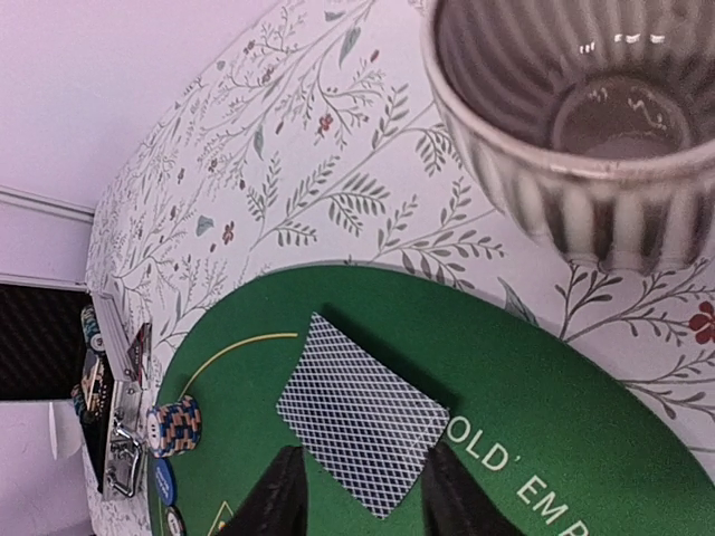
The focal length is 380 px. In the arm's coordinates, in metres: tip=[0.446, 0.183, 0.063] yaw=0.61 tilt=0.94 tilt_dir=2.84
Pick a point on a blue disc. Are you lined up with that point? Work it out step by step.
Blue disc: pixel (164, 480)
Spot straight below the gripper: (449, 430)
Offset right in the picture ≈ -0.274 m
Offset up in the picture ≈ -0.088 m
Picture right, in the arm's axes = (cos(yaw), sin(yaw)) = (cos(0.61), sin(0.61)) = (0.820, 0.573)
Picture up, in the arm's axes = (-sin(yaw), cos(yaw)) = (-0.573, 0.820)
Move = offset right × picture right + offset up × picture up = -0.274 × (0.820, 0.573) + (-0.088) × (-0.573, 0.820) = (-0.174, -0.229) m
New position = tip + move = (0.446, 0.183) + (-0.174, -0.229) = (0.272, -0.046) m
Length of the move = √((-0.174)² + (-0.229)²) = 0.288 m
Lined up (within 0.02 m)? 0.288 ≥ 0.02, so no
